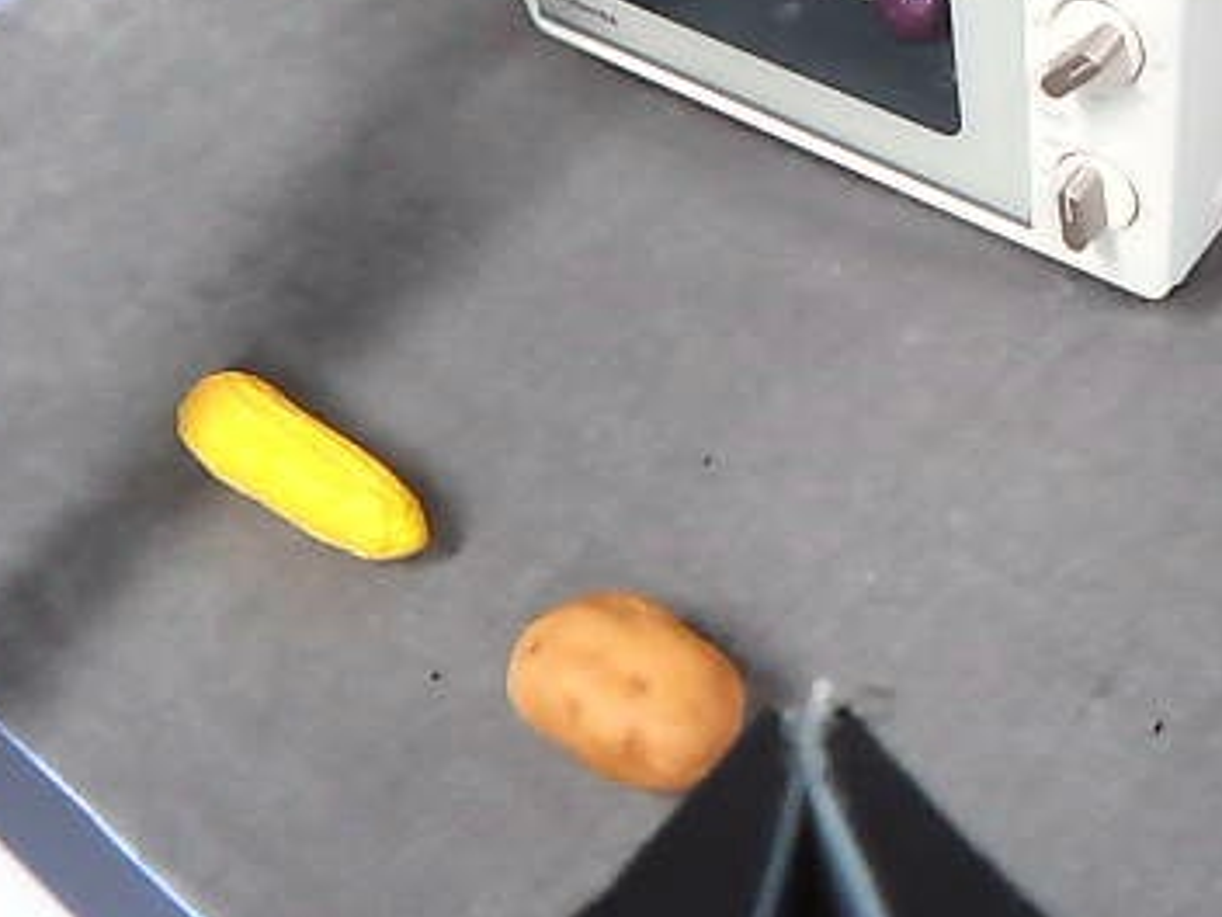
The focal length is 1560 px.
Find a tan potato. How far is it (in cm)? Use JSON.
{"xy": [612, 675], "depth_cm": 54.6}
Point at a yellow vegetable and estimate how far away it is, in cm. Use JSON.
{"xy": [248, 432], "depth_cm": 65.4}
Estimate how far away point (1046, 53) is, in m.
0.572
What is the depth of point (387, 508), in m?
0.629
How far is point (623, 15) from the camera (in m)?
0.743
